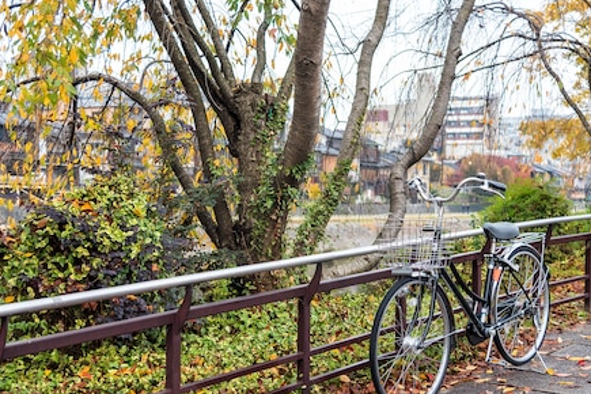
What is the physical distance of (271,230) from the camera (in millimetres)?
8279

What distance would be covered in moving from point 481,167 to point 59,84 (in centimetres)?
772

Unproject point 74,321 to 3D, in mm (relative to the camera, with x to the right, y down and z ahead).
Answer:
(-1860, 1045, 6894)

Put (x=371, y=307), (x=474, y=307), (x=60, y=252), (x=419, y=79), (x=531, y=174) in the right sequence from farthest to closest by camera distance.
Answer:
(x=531, y=174) > (x=419, y=79) > (x=371, y=307) > (x=60, y=252) > (x=474, y=307)

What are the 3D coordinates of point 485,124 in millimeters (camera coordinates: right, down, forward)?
(2587, -988, 11170)

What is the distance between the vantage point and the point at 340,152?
348 inches

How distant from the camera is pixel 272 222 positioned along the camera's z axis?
27.1ft

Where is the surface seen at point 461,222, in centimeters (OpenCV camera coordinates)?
(102, 15, 503)

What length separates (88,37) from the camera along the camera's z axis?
282 inches

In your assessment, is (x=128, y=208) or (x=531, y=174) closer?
(x=128, y=208)

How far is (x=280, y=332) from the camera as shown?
7151 mm

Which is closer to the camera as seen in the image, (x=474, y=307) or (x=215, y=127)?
(x=474, y=307)

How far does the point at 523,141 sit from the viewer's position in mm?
18981

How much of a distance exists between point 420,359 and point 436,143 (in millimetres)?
6333

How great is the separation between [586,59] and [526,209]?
97.1 inches

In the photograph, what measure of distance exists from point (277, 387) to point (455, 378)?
4.36 ft

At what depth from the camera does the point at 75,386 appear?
600 cm

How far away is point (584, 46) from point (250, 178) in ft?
19.5

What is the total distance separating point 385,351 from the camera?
187 inches

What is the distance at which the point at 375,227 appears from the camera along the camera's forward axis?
32.3 ft

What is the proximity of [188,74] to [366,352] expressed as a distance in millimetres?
3648

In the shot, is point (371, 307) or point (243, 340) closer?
point (243, 340)

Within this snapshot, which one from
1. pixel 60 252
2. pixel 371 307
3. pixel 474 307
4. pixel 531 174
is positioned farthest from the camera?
pixel 531 174
